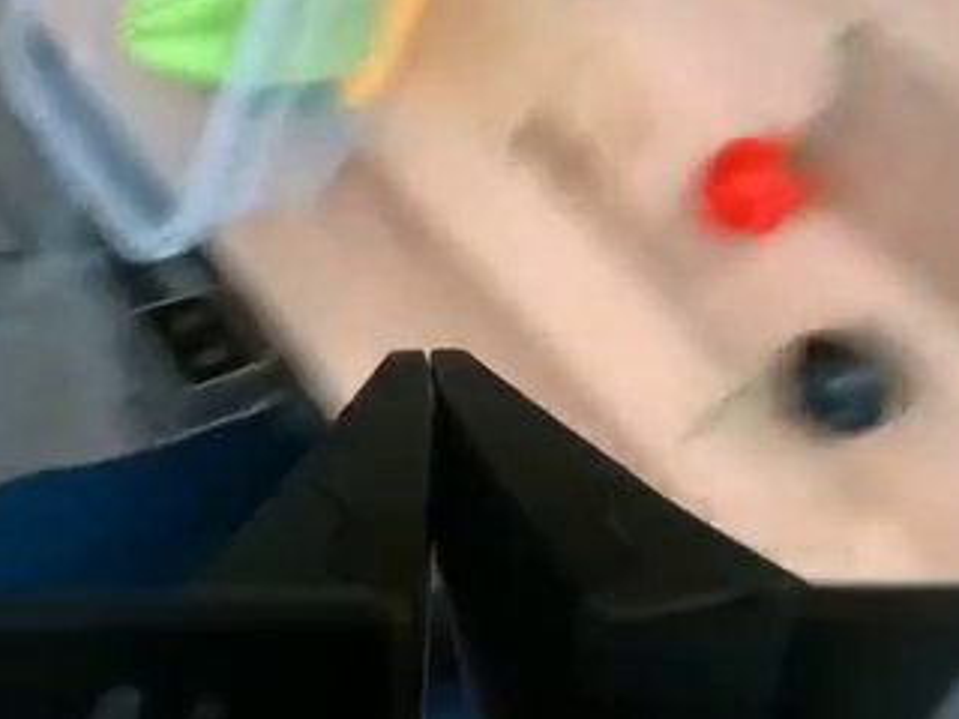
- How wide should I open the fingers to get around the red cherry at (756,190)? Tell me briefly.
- About 2.5 cm, judging by the image.
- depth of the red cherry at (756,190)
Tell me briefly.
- Looks like 22.3 cm.
